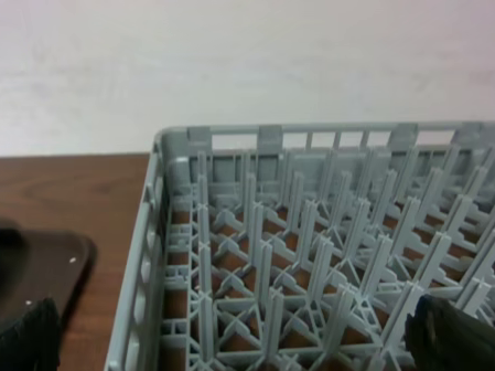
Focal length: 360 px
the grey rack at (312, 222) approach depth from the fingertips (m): 0.243
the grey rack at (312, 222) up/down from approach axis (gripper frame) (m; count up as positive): -0.100
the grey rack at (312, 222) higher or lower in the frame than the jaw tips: higher
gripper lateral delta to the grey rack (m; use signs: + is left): -0.081
